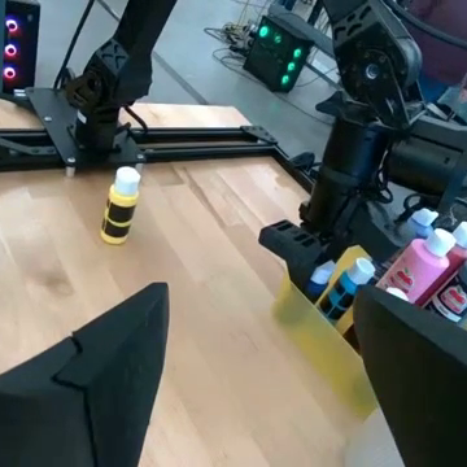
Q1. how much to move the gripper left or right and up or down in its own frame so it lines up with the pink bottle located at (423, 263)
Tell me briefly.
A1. Shift 220 mm to the right and 155 mm down.

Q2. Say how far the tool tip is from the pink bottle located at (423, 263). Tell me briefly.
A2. 443 mm in a straight line.

